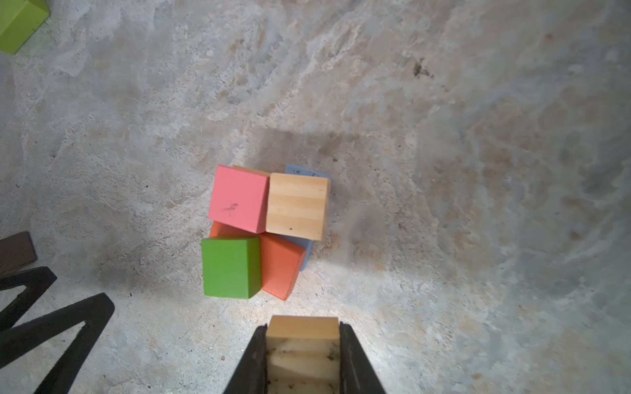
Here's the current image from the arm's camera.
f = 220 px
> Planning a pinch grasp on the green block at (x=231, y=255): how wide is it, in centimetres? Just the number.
3.2
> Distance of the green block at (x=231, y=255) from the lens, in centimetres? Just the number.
12.1
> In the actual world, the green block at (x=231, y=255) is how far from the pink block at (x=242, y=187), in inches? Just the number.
1.4
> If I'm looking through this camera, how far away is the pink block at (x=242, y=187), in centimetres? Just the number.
11.9
